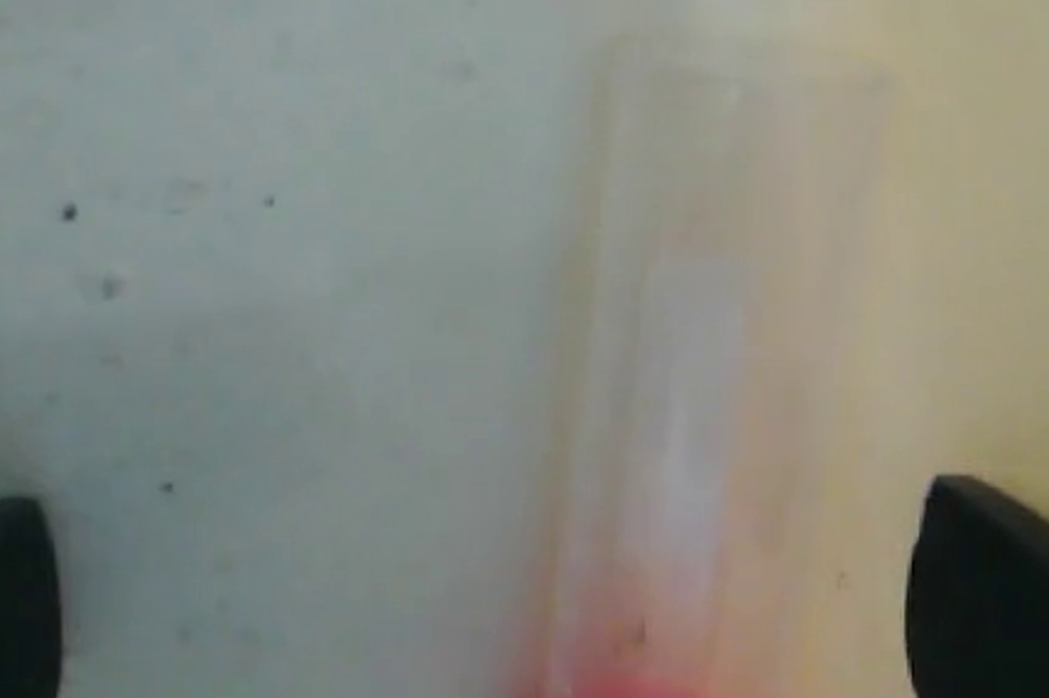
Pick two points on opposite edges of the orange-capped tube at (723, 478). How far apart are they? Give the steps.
Real size ≈ 3.1 cm
Edges: (569, 458), (819, 491)
Size in pixels = √((819 - 569)² + (491 - 458)²) = 252 px
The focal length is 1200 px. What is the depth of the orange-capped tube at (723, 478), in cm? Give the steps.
Depth = focal length × real size / size in pixels = 1200 × 3.1 / 252 = 14.8 cm
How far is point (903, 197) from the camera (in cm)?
12.8
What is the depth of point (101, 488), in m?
0.124
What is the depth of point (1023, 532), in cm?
10.5
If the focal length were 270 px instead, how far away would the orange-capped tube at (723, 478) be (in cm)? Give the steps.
Depth = focal length × real size / size in pixels = 270 × 3.1 / 252 = 3.3 cm
